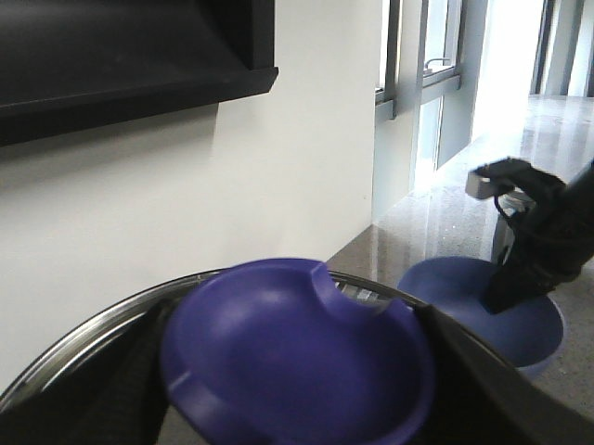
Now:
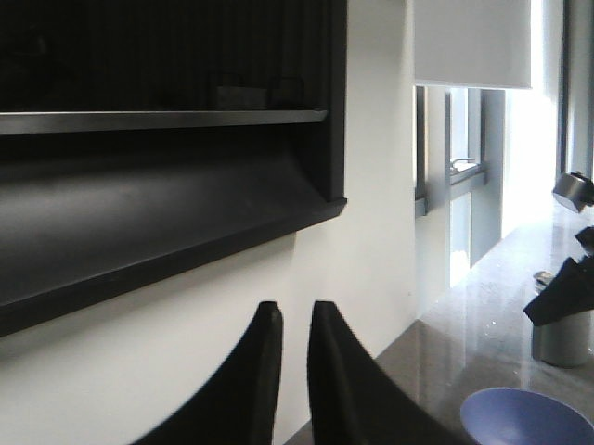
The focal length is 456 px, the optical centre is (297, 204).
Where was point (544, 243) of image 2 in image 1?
[514, 146]
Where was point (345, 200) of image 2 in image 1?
[276, 70]
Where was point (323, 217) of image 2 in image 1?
[248, 91]
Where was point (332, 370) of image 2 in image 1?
on the gripper
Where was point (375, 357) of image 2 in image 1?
[322, 263]
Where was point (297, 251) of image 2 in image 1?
[219, 139]
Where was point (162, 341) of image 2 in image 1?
[12, 246]
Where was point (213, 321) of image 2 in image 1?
[94, 221]
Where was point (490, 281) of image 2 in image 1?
[454, 184]
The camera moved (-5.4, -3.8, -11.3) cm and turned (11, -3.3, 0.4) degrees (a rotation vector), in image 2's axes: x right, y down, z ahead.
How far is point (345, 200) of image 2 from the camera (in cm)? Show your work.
Match in image 1: (276, 70)
Lens distortion: small
Corrected for the turn = (276, 70) rotated by (-11, 3.3, -0.4) degrees = (302, 161)
Parallax in x = 302 - 345 = -43 px
Pixels from centre = 302 - 297 = 5 px
Depth = (focal length * move right - pixels from centre * move ahead) / parallax = (456 * (-5.4) - 5 * (-11.3)) / (-43) = (-2462.4 - (-56.5)) / (-43) = -2405.9 / (-43) = 56.0 cm
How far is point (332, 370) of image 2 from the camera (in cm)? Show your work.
Match in image 1: it moves with the camera, so can't triangulate
Depth ~ 8.1 cm
